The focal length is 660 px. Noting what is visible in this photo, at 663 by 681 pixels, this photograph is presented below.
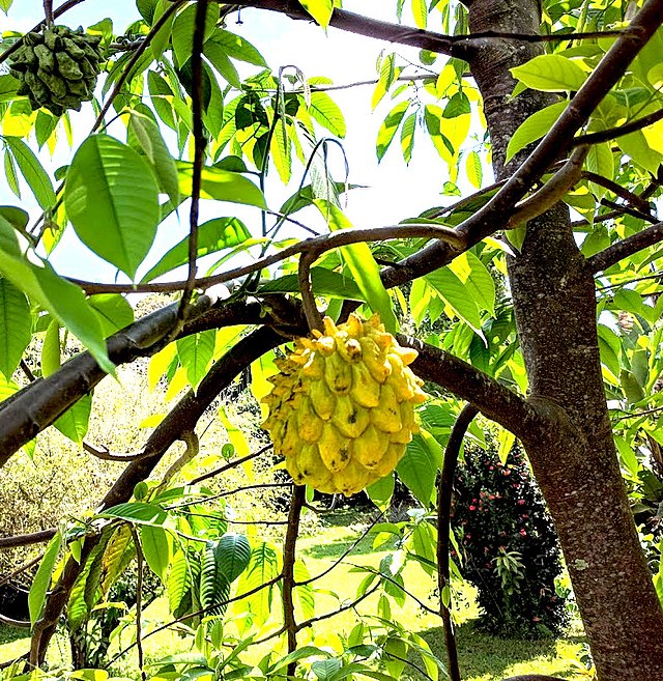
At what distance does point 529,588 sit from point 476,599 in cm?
67

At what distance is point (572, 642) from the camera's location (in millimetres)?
5801

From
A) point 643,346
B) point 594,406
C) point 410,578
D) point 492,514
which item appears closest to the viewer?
point 594,406

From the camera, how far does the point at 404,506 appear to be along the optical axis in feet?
32.2

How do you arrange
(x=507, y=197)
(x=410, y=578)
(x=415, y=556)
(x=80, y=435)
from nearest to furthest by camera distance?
1. (x=507, y=197)
2. (x=80, y=435)
3. (x=415, y=556)
4. (x=410, y=578)

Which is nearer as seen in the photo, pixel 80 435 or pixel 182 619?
pixel 80 435

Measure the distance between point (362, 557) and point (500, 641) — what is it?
2.43 metres

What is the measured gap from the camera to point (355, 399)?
0.55 m

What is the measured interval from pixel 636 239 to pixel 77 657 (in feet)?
4.47

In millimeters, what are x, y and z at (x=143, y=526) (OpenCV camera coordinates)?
(-277, 273, 966)

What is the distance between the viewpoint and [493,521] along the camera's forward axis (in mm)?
6289

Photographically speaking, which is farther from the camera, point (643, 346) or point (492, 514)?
point (492, 514)

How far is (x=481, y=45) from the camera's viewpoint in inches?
43.4

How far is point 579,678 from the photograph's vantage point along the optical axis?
11.3 ft

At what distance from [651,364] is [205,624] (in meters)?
1.52

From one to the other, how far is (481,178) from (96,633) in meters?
4.32

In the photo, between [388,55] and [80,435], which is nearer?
[80,435]

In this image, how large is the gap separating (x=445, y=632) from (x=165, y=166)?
40.7 inches

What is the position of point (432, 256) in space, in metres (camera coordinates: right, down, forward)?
(0.10, -0.08, 0.65)

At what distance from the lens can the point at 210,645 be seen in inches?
46.3

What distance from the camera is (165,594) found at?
215 inches

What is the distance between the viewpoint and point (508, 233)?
0.88 meters

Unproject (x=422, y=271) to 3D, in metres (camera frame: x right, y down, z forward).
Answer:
(0.09, -0.07, 0.66)
